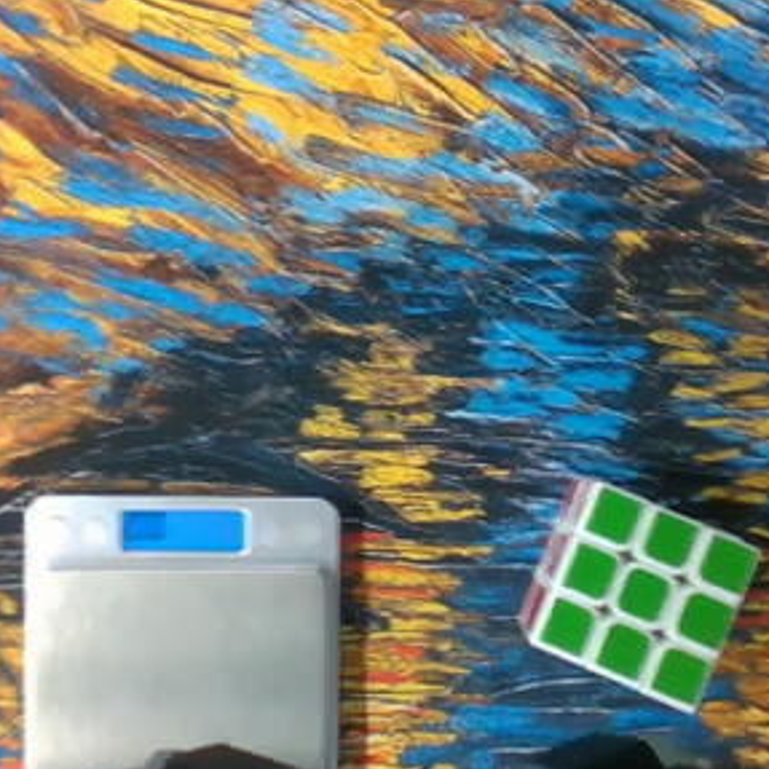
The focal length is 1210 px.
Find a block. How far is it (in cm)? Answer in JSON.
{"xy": [641, 582], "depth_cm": 35.8}
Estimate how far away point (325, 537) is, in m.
0.351
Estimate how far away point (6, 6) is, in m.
0.361
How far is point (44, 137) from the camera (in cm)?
36.2
